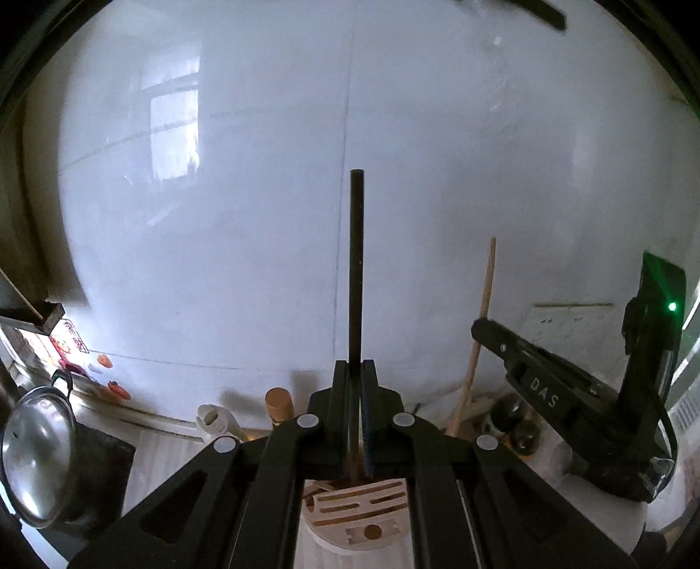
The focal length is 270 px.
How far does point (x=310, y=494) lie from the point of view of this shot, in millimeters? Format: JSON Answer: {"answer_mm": 228}
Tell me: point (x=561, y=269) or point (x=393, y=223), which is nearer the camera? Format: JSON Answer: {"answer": "point (x=393, y=223)"}
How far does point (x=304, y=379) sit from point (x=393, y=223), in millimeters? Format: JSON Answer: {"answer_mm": 231}
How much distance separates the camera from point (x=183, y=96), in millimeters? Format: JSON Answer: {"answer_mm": 142}
